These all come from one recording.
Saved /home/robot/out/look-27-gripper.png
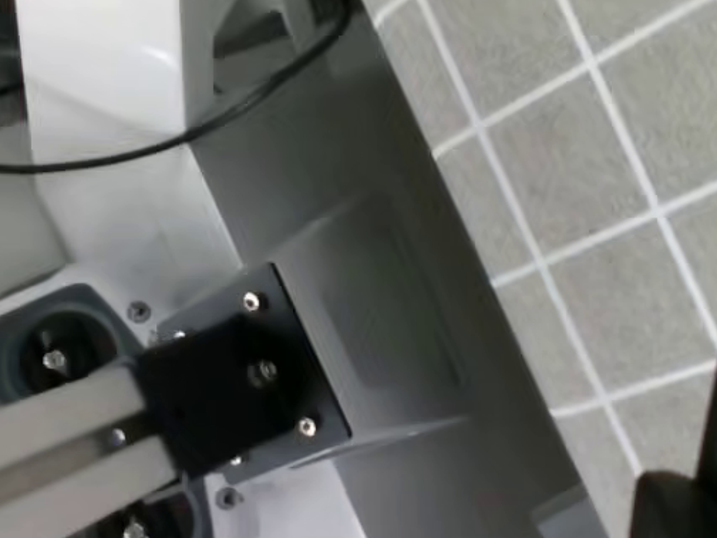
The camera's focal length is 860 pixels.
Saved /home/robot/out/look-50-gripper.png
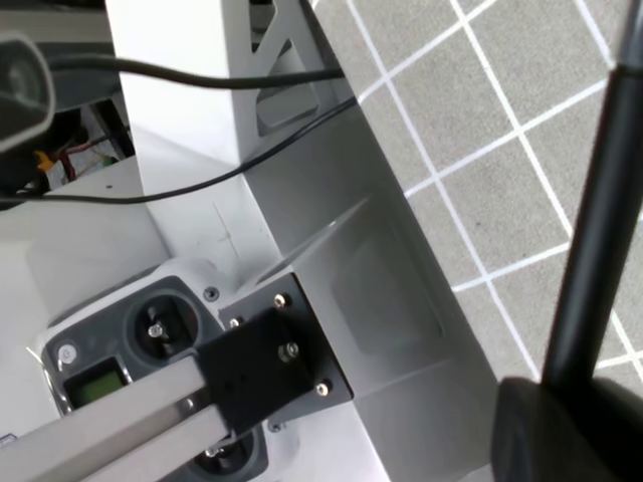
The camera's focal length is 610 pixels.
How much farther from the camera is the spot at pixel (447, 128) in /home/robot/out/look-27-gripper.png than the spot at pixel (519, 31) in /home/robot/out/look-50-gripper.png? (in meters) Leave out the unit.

0.063

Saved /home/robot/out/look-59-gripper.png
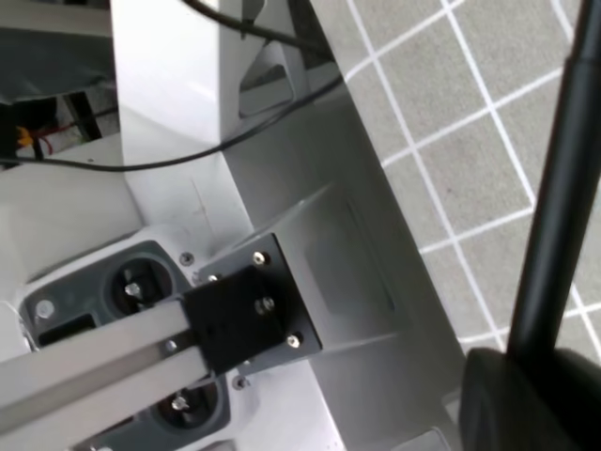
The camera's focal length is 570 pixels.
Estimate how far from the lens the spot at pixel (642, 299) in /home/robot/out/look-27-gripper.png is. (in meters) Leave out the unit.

0.312

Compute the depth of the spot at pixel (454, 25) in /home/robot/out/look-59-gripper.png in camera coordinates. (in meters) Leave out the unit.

0.304

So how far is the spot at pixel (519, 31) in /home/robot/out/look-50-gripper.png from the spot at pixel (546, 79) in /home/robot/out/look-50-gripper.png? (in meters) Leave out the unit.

0.025

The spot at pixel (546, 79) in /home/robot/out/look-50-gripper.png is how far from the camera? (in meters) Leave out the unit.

0.274

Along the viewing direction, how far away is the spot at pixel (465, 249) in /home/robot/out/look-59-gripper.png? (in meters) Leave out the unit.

0.322

